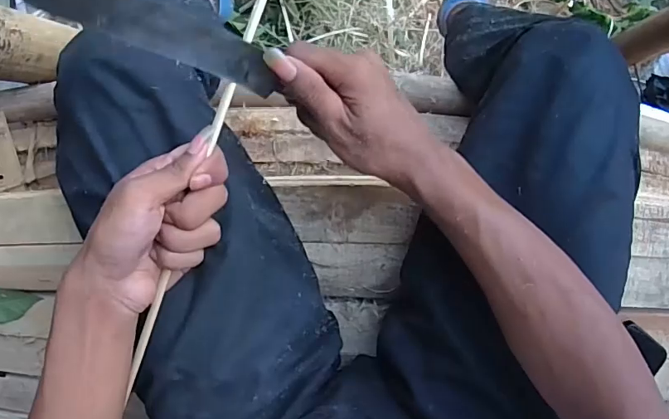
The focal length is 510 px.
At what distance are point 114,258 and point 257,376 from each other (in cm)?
14.0

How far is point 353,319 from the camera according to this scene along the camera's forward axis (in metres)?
0.472

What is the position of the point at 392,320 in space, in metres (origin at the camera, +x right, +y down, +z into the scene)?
(0.050, 0.088, 0.410)

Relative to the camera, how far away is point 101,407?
0.982 ft

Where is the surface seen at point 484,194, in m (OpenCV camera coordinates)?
(0.101, -0.013, 0.330)

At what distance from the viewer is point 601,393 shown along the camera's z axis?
26.1cm

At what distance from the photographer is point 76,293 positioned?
0.293 meters

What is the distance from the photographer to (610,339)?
0.271 metres

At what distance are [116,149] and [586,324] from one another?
33.1cm

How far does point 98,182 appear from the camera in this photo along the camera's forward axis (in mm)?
344

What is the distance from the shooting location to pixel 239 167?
37.7 centimetres

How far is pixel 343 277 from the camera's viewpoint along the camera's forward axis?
44.6cm

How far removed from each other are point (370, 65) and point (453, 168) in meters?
0.084

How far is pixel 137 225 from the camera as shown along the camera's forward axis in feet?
0.945

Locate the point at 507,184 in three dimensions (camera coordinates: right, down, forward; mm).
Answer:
(129, -22, 361)
